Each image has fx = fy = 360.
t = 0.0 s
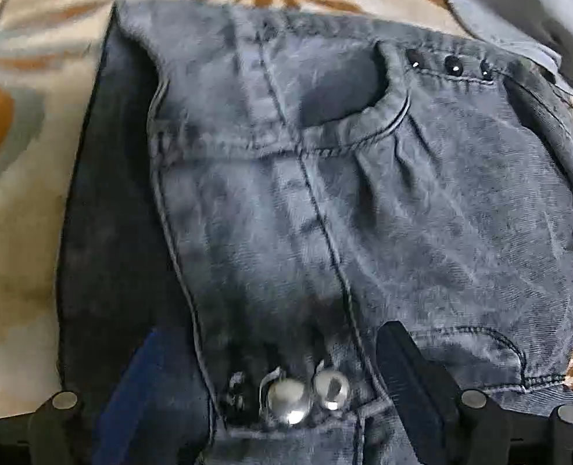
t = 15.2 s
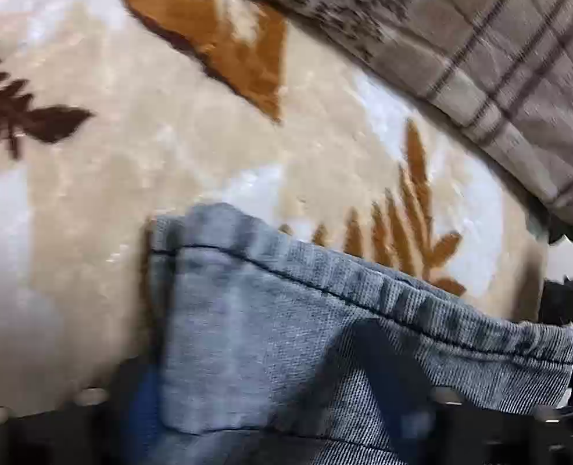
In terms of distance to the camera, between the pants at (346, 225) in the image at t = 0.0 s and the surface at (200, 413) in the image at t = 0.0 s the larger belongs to the pants at (346, 225) in the image at t = 0.0 s.
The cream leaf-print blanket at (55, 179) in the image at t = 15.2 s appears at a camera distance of eleven centimetres.
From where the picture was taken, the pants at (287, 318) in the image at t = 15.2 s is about eleven centimetres away.
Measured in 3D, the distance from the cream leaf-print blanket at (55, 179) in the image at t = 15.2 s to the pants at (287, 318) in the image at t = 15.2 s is ten centimetres.
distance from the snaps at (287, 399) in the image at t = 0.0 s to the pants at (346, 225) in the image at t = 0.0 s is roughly seven centimetres
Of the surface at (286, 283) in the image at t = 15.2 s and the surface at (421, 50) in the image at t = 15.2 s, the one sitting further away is the surface at (421, 50) in the image at t = 15.2 s.
